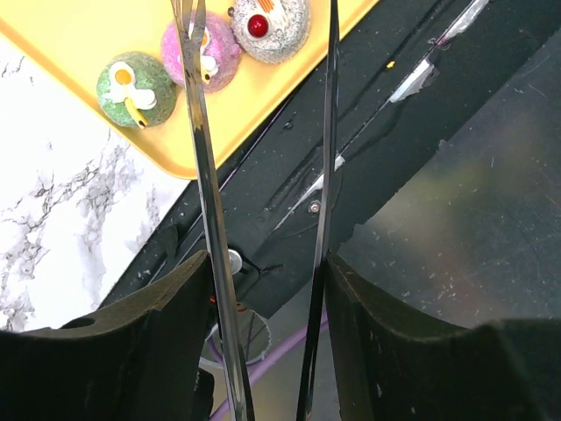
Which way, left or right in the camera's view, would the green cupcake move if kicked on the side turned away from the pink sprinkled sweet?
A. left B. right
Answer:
B. right
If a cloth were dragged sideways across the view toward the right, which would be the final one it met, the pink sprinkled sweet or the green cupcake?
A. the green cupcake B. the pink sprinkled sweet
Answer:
B. the pink sprinkled sweet
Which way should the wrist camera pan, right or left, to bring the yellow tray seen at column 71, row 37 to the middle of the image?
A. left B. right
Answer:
A. left
